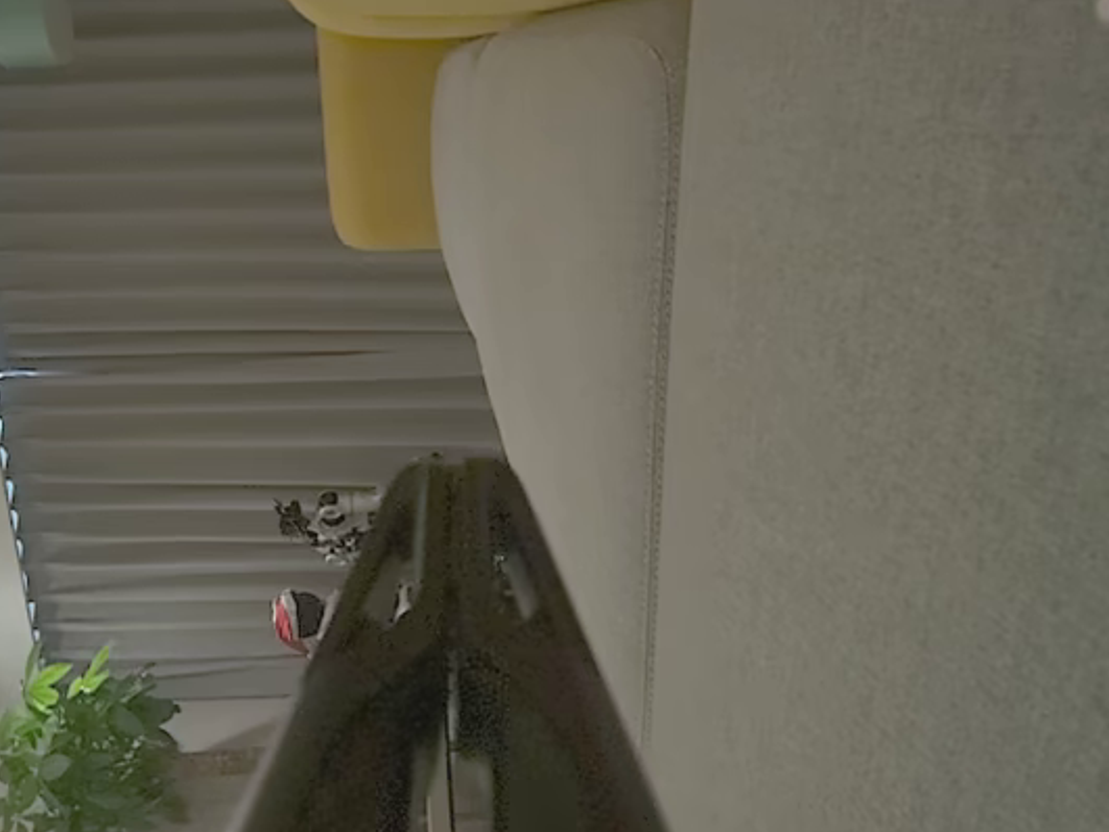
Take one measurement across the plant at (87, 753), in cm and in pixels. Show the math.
True size ≈ 67.8 cm
Opposite edges: (1, 826), (157, 694)
Apparent size = sqrt((157 - 1)^2 + (826 - 694)^2) = 204 px
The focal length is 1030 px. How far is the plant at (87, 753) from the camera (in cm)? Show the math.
Depth = focal length * true size / apparent size = 1030 * 67.8 / 204 = 342.3 cm
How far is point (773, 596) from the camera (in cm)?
29.5
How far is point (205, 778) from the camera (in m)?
3.814
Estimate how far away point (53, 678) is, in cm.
375.6
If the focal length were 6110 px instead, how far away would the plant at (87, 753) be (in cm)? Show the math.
Depth = focal length * true size / apparent size = 6110 * 67.8 / 204 = 2030.7 cm
